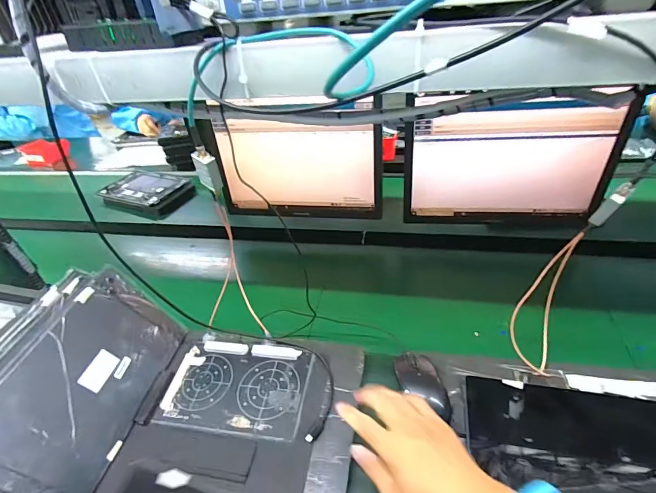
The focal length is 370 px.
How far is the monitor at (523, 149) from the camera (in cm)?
71.7
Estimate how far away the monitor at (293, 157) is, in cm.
79.0
